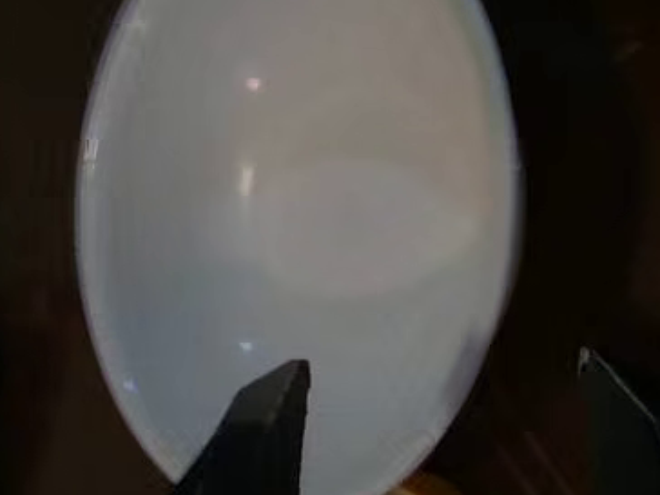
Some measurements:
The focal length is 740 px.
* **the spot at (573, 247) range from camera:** 16.1 centimeters
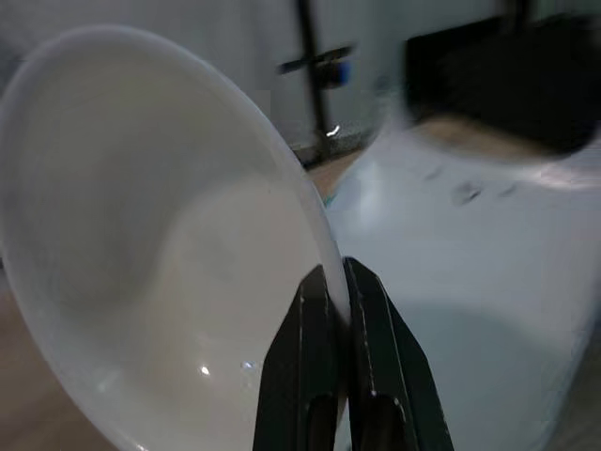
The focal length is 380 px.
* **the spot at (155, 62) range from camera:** 9.0 centimeters
